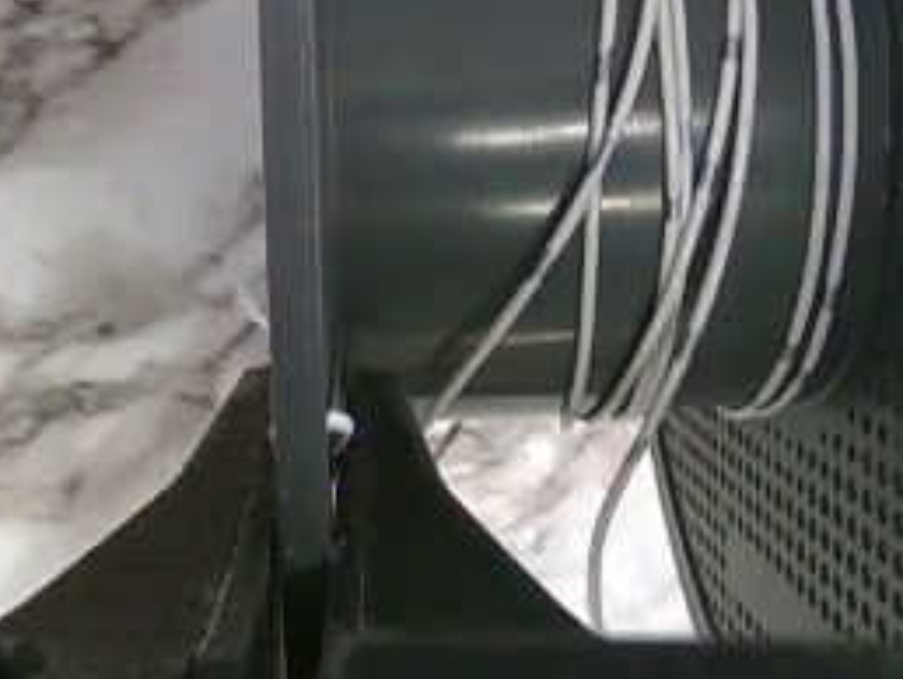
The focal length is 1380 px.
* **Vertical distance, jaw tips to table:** 16.2 cm
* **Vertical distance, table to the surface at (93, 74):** 0.0 cm
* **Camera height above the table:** 29.7 cm
